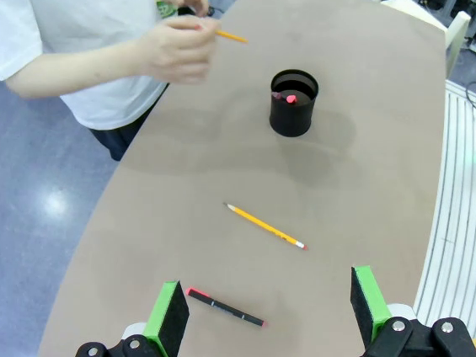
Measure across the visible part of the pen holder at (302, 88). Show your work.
True span ~ 7.2 cm
Edge pixels: (272, 102), (314, 103)
Span in the image = sqrt((314 - 272)**2 + (103 - 102)**2) = 42 px
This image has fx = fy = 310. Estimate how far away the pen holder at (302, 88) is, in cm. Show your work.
Depth = focal length * true span / span in the image = 310 * 7.2 / 42 = 53.1 cm
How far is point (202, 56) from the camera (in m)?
0.372
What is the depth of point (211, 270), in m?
0.487
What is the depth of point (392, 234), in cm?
50.7
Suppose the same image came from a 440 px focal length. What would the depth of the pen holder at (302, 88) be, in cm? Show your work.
Depth = focal length * true span / span in the image = 440 * 7.2 / 42 = 75.4 cm
